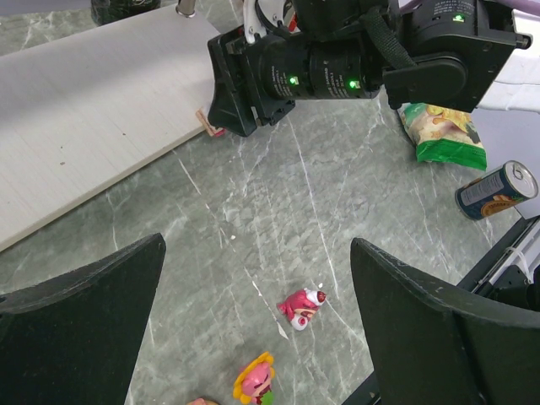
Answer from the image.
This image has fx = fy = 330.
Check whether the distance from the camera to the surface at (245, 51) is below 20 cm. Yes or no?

No

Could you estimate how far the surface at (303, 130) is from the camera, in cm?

58.5 cm

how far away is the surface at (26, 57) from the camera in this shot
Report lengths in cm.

39.0 cm

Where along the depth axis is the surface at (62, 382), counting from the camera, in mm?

79 mm

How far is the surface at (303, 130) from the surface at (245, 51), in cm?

29.4 cm

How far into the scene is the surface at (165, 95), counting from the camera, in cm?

43.7 cm

